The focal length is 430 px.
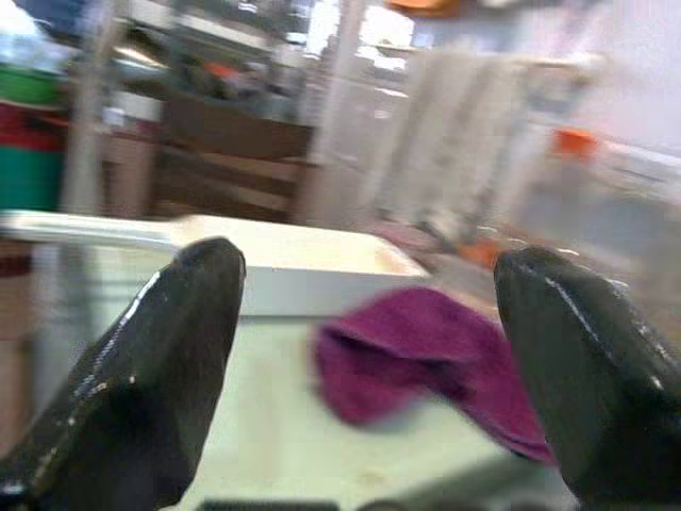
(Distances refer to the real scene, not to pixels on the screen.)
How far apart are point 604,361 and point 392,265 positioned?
0.367 meters

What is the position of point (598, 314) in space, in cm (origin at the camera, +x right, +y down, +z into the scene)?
(3.9, 1.0, 6.5)

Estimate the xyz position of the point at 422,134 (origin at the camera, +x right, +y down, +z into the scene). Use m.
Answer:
(0.166, -0.237, 0.885)

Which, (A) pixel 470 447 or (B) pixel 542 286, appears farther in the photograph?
(A) pixel 470 447

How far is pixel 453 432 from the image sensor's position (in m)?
0.293

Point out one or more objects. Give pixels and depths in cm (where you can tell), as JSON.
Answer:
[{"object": "purple cloth", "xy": [426, 351], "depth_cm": 30.0}, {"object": "white scoop container", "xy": [310, 273]}]

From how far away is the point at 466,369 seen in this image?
1.067 ft

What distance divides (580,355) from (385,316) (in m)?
0.247

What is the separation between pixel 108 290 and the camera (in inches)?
13.37

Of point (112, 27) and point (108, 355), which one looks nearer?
point (108, 355)

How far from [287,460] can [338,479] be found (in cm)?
2.9

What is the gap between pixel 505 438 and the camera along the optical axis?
0.968 feet

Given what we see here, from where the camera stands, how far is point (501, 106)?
2.600ft

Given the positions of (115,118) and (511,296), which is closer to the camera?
(511,296)

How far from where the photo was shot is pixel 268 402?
27.3 cm

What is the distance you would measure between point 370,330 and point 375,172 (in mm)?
728

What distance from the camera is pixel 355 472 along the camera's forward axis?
9.46 inches

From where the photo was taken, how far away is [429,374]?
12.14 inches
